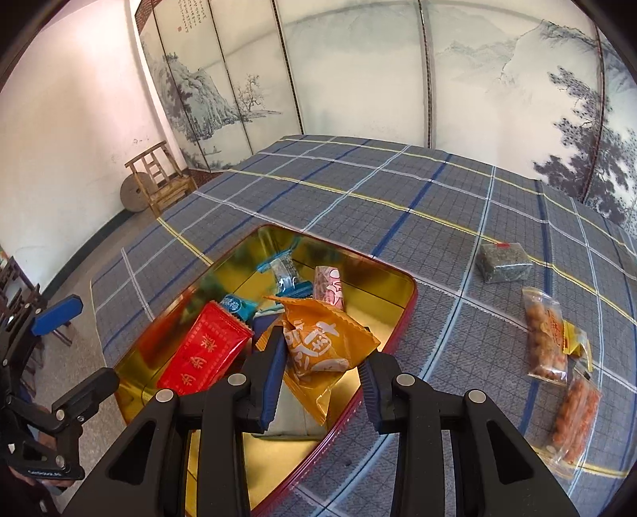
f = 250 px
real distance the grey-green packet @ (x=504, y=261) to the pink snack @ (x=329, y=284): 18.2cm.
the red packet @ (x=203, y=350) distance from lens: 18.6cm.
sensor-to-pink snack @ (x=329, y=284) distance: 20.6cm.
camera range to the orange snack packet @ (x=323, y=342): 10.2cm.
